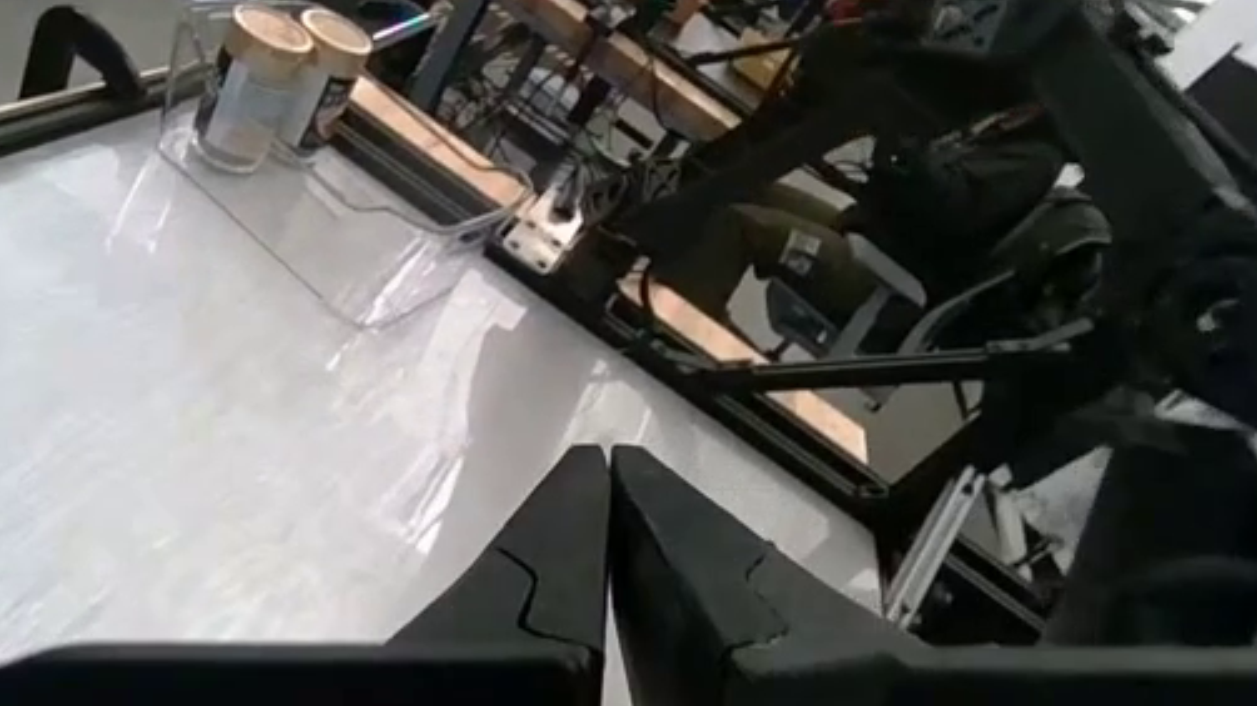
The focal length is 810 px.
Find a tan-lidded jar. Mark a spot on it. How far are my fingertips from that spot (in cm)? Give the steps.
Where the fingertips would meet: pixel (613, 487), depth ~ 11.0 cm
Tan-lidded jar: pixel (269, 48), depth ~ 58.2 cm
Ahead = object depth - fingertip depth = 58.2 - 11.0 = 47.2 cm
Right of the fingertips ~ -20.4 cm
Down from the fingertips ~ -23.3 cm
Straight-line distance = sqrt(ahead**2 + right**2 + down**2) = sqrt(47.2**2 + (-20.4)**2 + (-23.3)**2) = 56.5 cm
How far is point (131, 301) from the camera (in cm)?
49.7
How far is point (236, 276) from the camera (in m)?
0.561
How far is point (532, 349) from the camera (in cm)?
68.5
